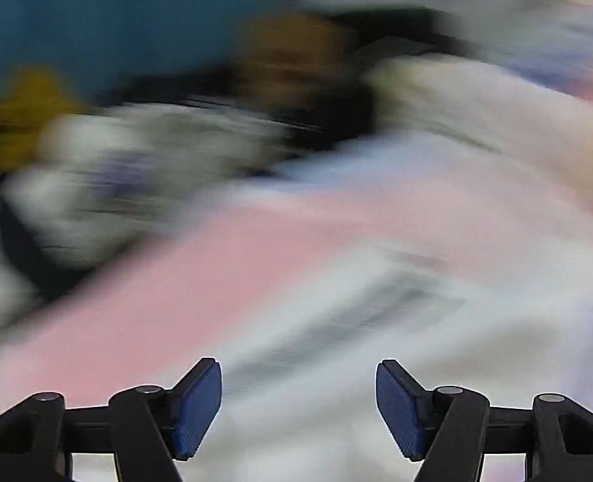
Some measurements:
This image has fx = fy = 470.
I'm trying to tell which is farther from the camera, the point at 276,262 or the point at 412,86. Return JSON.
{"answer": "point at 412,86"}
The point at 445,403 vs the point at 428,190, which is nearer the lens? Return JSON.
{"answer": "point at 445,403"}
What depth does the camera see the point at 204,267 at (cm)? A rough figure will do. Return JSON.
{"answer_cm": 37}
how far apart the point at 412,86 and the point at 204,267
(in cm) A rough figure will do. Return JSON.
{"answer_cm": 47}
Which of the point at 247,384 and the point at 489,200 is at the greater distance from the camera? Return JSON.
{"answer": "point at 489,200"}
